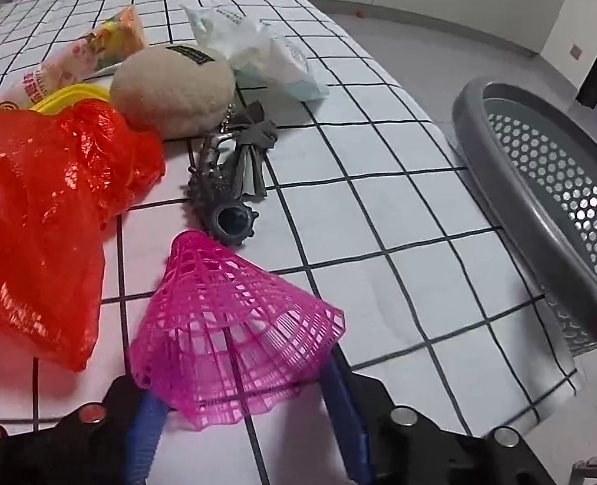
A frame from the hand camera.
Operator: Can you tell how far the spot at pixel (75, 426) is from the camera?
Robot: 2.4 inches
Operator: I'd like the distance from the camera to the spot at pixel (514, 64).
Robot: 72.8 inches
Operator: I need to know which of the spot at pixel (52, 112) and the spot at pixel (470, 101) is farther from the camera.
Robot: The spot at pixel (470, 101)
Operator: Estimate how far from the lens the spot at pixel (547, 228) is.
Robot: 6.5 inches
